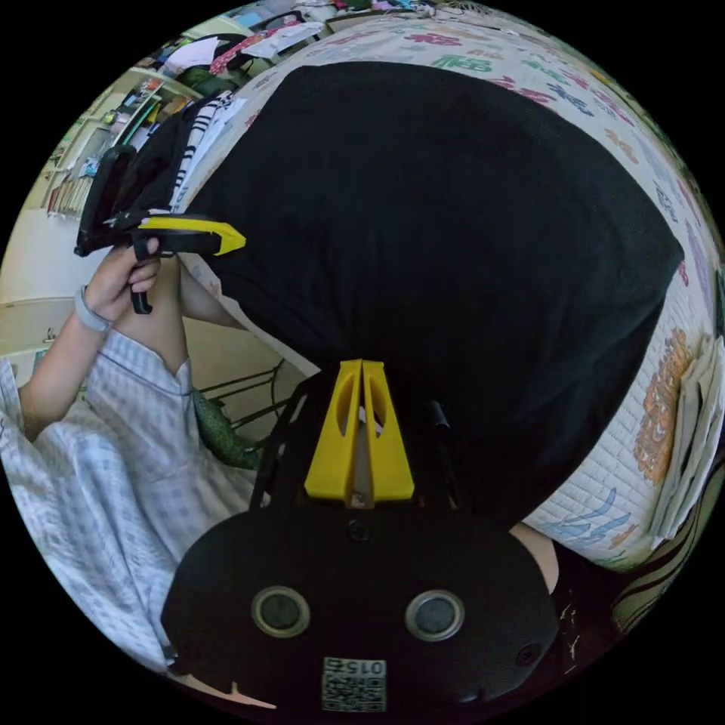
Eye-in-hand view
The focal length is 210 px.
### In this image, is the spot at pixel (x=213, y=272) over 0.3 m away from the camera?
no

